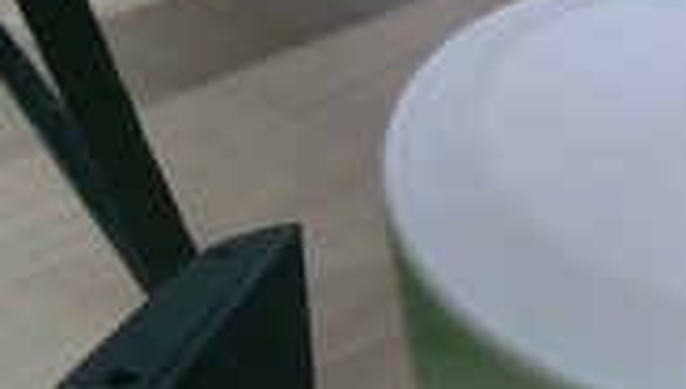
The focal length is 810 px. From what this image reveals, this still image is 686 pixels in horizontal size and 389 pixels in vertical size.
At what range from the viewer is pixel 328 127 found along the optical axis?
279 mm

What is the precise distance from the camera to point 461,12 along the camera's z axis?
32.7 cm

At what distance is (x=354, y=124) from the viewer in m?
0.279

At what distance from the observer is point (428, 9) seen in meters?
0.330

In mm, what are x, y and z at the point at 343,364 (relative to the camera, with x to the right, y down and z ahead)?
(1, 43, 207)

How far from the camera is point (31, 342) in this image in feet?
0.726

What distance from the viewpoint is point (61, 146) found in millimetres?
269

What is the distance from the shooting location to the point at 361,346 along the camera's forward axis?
0.688 ft

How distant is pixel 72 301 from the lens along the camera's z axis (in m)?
0.229

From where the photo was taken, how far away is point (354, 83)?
0.973ft
